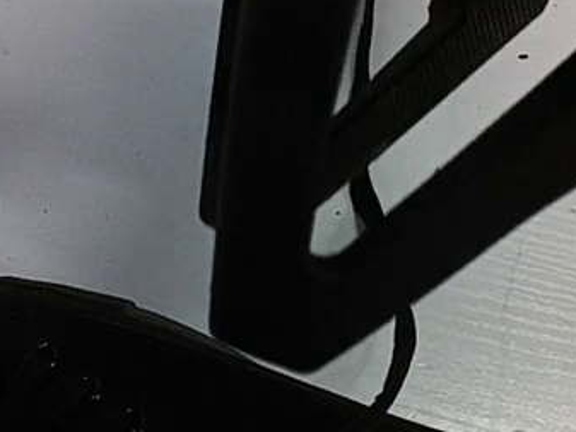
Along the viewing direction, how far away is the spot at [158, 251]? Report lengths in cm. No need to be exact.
The depth is 21 cm.
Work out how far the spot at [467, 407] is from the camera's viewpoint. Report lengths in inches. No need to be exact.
About 7 in.
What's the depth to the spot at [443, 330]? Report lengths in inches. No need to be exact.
The spot at [443, 330] sits about 8 in away.
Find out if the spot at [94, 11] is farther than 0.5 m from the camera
No
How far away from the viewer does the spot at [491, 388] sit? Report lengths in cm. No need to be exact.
19 cm or so.
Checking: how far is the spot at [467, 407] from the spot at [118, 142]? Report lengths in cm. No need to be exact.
Approximately 17 cm.
